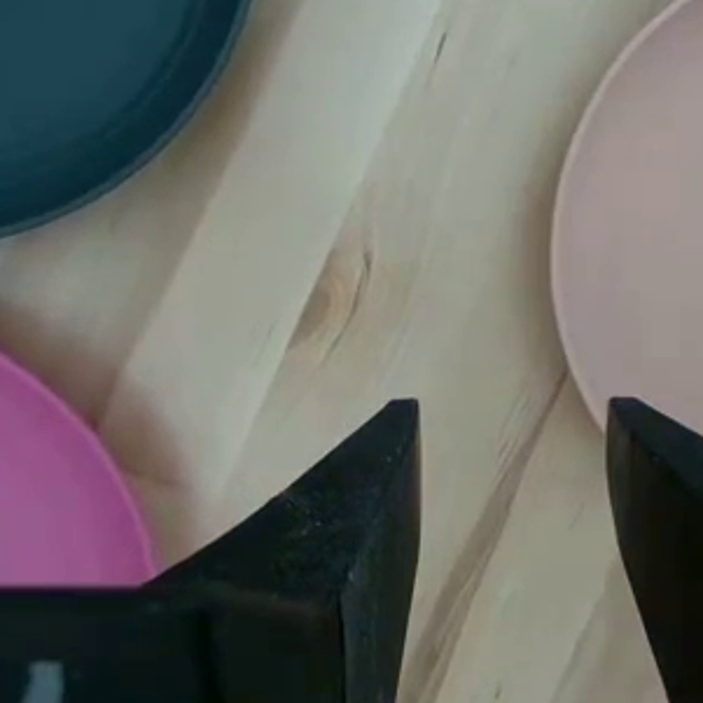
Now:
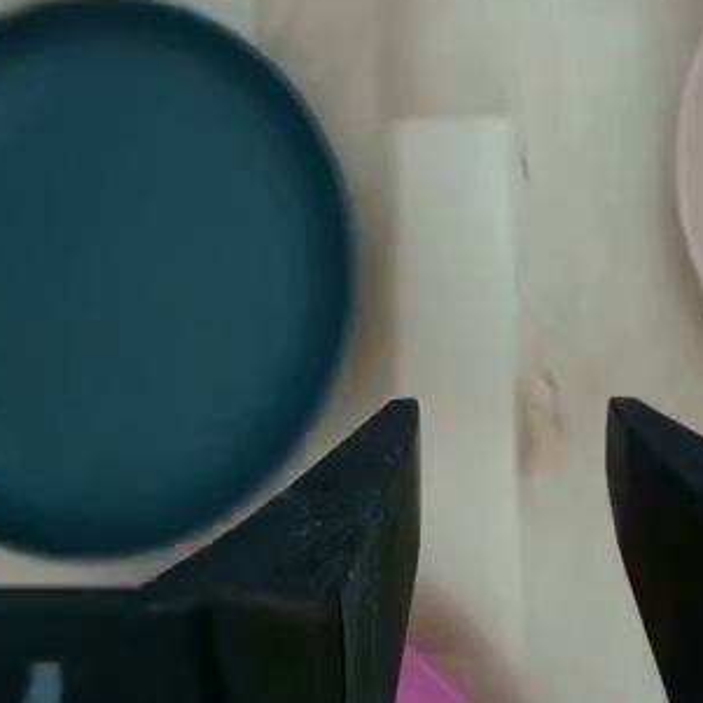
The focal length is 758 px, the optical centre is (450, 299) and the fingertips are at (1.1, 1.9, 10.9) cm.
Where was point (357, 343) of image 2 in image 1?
[194, 124]
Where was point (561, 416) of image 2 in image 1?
[360, 302]
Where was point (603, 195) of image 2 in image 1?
[501, 106]
